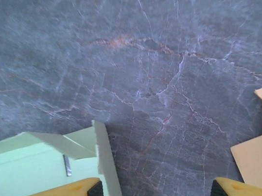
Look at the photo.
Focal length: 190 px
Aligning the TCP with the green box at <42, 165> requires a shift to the left.
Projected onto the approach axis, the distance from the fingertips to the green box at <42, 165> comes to 2.7 inches.
